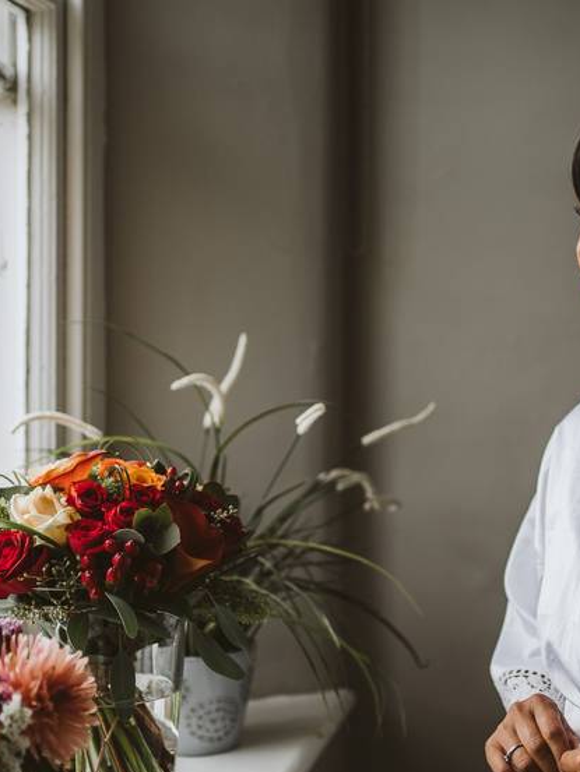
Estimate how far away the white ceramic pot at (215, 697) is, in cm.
157.7
